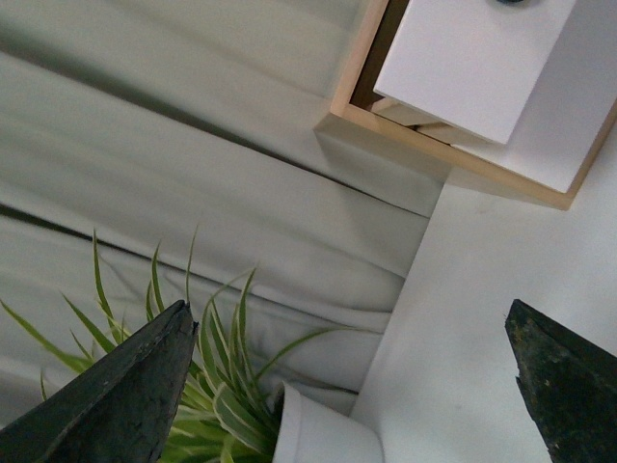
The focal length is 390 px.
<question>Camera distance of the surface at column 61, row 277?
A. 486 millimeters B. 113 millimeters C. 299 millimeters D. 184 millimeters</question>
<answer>A.</answer>
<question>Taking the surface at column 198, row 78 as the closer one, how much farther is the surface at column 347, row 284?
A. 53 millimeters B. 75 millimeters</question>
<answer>B.</answer>
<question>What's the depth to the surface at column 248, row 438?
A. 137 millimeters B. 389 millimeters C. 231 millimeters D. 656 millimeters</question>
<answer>B.</answer>
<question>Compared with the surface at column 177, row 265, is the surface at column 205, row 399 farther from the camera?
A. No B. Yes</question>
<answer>A.</answer>
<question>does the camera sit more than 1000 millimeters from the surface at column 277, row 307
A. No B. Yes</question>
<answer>A.</answer>
